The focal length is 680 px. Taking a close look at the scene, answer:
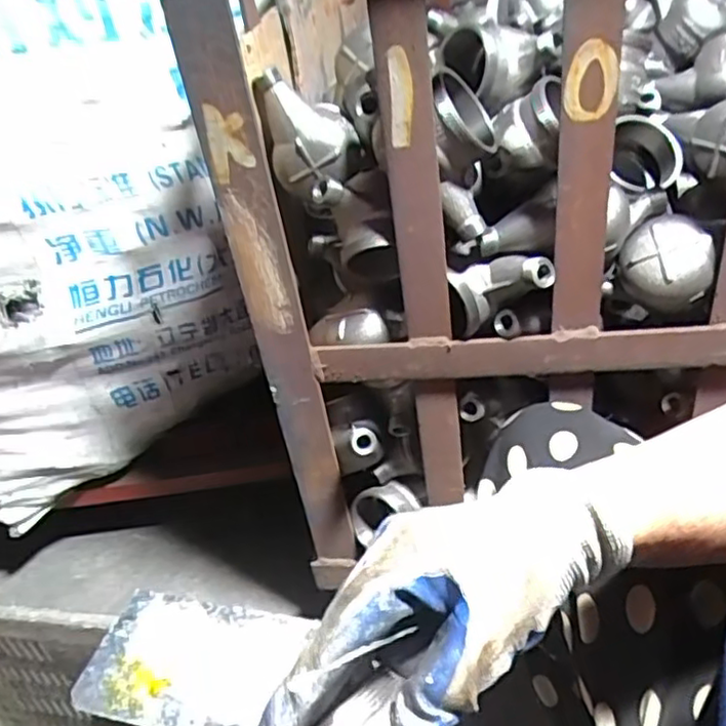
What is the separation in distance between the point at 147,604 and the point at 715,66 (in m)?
0.775

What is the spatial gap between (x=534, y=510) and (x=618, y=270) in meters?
0.373

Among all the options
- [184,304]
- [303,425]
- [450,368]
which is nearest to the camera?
[450,368]

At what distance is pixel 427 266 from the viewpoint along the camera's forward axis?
597mm

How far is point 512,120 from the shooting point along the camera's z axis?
0.604 metres

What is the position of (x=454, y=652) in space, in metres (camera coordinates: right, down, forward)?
(0.037, 0.116, 0.271)

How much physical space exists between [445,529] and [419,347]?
35.2 cm

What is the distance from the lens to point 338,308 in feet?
2.253

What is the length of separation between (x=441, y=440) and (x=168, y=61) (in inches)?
21.31

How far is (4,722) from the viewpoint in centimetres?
80.9

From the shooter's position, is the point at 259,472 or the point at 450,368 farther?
the point at 259,472

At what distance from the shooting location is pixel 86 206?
781mm

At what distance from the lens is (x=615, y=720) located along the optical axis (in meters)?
0.434

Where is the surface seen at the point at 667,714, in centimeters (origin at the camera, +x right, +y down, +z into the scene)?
(18.2, 21.0, 40.6)

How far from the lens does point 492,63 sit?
61.1 cm

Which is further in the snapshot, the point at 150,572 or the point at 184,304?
the point at 150,572

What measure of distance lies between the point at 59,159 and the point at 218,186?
0.297 metres

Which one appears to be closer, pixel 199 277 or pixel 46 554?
pixel 199 277

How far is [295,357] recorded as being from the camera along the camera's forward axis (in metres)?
0.656

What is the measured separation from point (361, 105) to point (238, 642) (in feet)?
1.595

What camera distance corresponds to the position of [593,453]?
53.1cm

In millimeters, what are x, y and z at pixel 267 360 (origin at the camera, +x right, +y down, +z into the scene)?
(-94, -3, 661)

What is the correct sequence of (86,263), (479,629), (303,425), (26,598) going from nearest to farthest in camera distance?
(479,629)
(303,425)
(86,263)
(26,598)
